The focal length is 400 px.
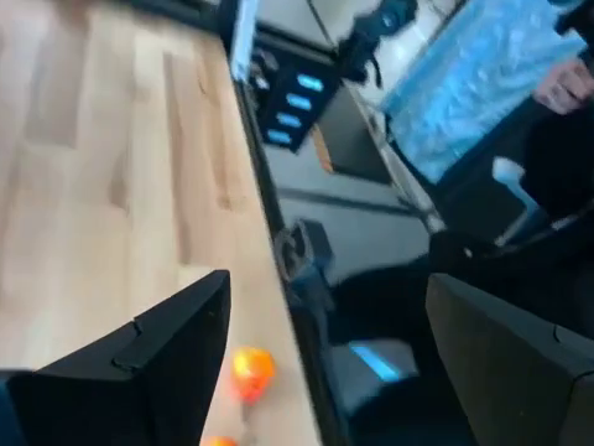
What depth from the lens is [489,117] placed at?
2.210 metres

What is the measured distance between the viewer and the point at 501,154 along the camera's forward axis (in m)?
2.161

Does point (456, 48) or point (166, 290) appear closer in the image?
point (166, 290)

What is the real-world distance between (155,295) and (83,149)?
0.544ft

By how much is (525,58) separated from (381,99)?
98.0 centimetres

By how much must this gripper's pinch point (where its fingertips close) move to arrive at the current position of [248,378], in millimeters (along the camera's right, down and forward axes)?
(-43, 90, 172)

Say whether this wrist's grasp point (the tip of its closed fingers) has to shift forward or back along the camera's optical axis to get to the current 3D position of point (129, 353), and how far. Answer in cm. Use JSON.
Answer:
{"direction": "back", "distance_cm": 4.6}

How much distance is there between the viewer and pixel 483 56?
2.214 metres

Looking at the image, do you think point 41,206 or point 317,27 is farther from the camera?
point 317,27

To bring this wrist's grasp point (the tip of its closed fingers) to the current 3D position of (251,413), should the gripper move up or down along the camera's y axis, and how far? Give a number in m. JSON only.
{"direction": "down", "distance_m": 0.119}

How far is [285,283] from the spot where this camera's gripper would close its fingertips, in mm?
265

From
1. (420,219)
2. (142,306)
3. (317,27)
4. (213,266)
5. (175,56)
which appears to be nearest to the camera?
(142,306)

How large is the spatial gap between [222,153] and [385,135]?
243.7 cm

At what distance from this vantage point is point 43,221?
309 millimetres

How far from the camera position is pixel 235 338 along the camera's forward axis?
322mm

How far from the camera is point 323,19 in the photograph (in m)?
3.651

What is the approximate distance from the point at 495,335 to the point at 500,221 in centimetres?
232.7

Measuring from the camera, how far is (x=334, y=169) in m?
2.182

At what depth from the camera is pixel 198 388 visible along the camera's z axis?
0.083m

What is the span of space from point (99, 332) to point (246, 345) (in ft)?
0.361

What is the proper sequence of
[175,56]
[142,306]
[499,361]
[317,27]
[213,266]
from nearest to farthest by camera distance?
1. [499,361]
2. [142,306]
3. [213,266]
4. [175,56]
5. [317,27]

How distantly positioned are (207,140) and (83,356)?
42.3 cm

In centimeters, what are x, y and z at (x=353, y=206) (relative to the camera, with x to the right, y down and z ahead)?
(28.6, -8.5, 205.1)

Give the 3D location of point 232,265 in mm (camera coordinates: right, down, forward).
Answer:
(-59, 39, 366)

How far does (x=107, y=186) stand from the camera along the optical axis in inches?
14.10

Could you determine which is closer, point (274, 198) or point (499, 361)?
point (499, 361)

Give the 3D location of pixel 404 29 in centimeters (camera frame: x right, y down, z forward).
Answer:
(18.7, -34.0, 70.4)
